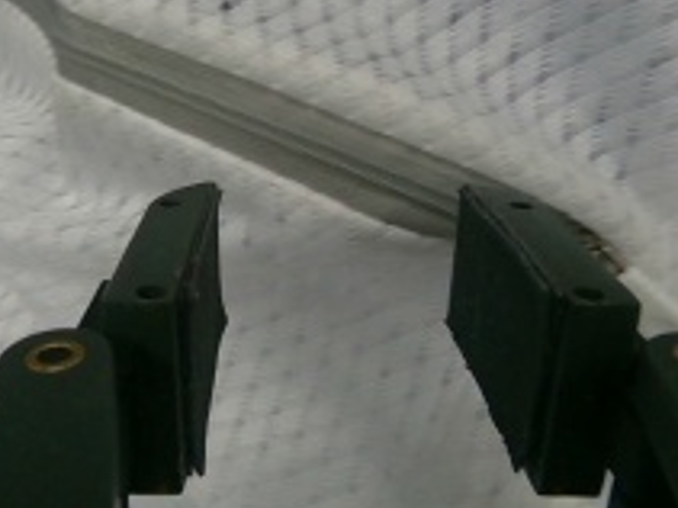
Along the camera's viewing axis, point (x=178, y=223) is 82 millimetres out.
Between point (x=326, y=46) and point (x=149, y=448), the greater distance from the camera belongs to point (x=326, y=46).
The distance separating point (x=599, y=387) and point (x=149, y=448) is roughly 46 millimetres.
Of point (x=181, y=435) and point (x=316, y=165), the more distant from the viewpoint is point (x=316, y=165).
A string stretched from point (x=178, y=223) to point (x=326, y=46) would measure 42 millimetres.
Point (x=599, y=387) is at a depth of 74 millimetres.
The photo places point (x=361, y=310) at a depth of 116 millimetres.
